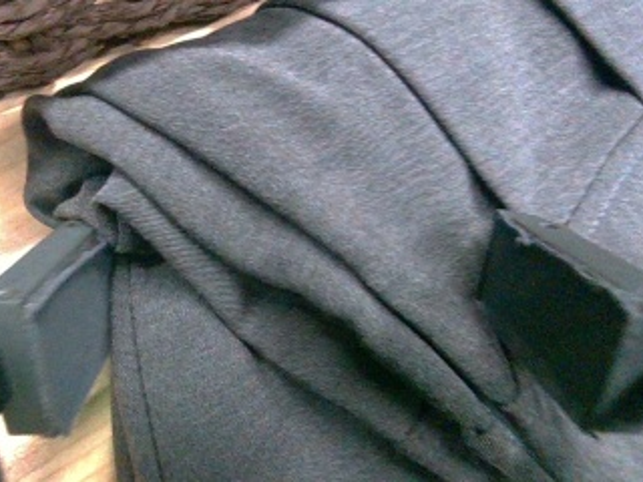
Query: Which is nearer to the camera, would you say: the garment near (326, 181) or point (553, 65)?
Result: The garment near (326, 181).
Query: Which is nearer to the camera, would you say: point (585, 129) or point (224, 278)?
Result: Point (224, 278).
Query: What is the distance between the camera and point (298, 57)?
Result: 9.8 centimetres.
